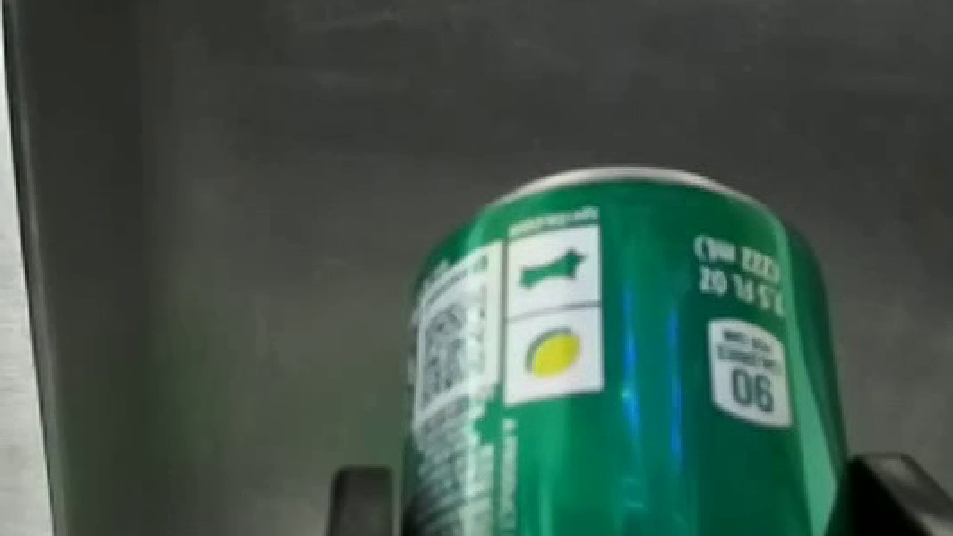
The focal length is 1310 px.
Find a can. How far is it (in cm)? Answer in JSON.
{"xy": [631, 479], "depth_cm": 13.9}
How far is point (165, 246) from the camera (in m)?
0.487
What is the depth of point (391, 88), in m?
0.456
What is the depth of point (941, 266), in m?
0.480
